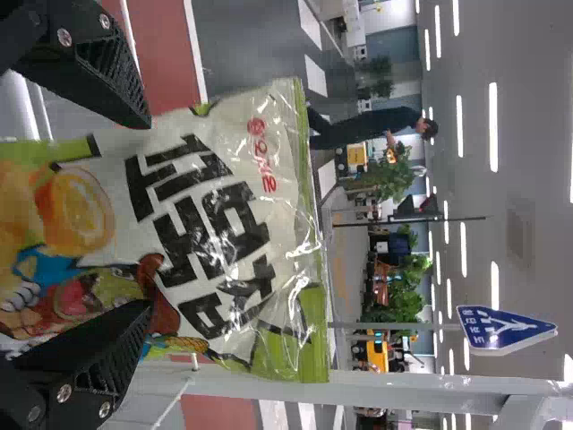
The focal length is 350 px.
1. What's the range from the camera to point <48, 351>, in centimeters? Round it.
Approximately 11 centimeters.
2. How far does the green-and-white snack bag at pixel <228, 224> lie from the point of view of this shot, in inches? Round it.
Approximately 7 inches.
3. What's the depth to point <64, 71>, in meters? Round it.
Approximately 0.11 meters.
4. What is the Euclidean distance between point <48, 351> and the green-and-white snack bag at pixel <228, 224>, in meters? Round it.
Approximately 0.09 meters.
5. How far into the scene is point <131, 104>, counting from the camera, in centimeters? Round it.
Approximately 14 centimeters.
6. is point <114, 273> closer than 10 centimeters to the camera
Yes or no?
No.
